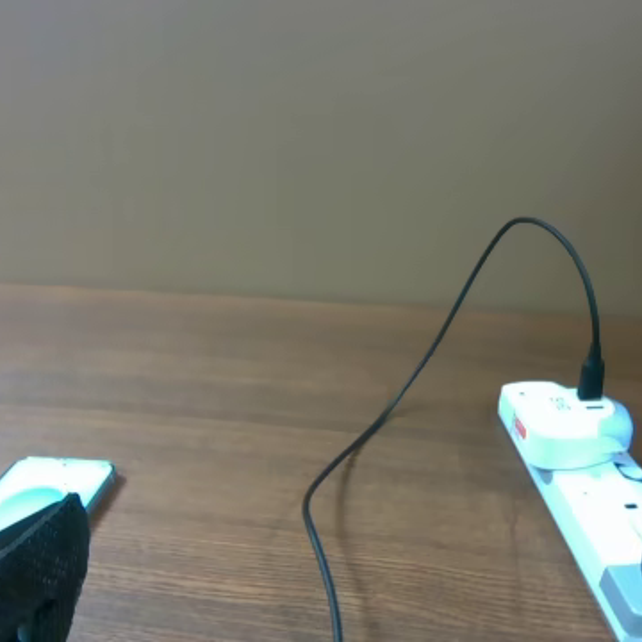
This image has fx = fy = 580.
Is the separation between the phone and the tool tip below 50 cm? Format: JSON Answer: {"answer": true}
